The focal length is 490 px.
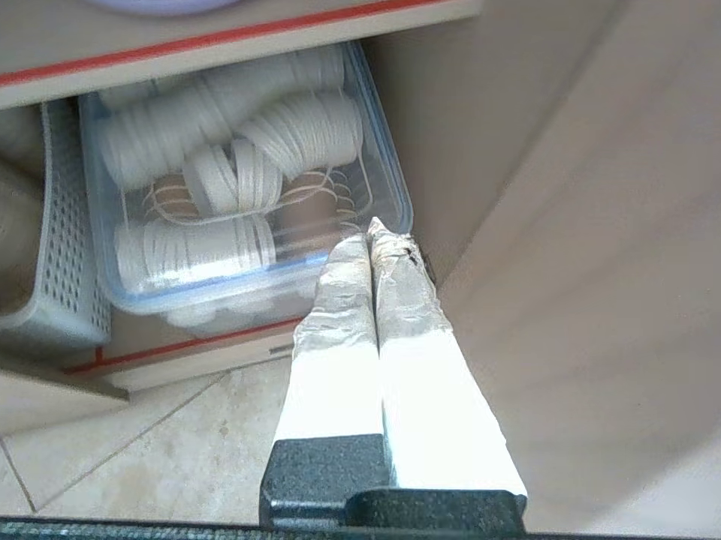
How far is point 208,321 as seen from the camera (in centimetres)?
58.7

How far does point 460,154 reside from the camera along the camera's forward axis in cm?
39.0

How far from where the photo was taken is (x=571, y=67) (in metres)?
0.236

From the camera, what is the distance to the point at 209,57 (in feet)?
0.955

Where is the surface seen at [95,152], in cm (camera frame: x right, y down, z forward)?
(-28.0, -12.4, 49.0)

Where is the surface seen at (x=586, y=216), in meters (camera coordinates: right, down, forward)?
(0.117, -0.028, 0.260)

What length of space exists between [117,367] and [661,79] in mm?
652

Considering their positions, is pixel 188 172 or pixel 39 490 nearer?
pixel 188 172

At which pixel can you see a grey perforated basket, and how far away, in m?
[64,247], 0.524 m

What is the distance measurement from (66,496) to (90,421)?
0.339 feet

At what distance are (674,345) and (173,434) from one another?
0.647 m

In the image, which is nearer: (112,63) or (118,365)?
(112,63)

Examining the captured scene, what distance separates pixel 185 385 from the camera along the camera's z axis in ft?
2.322

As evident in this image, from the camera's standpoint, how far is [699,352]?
0.218 metres

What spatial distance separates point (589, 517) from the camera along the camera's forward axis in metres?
0.369

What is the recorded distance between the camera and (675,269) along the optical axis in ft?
0.704

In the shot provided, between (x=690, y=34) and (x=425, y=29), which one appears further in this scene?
(x=425, y=29)

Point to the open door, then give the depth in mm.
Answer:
(636, 263), 236 mm

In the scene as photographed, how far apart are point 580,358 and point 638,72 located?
6.96 inches
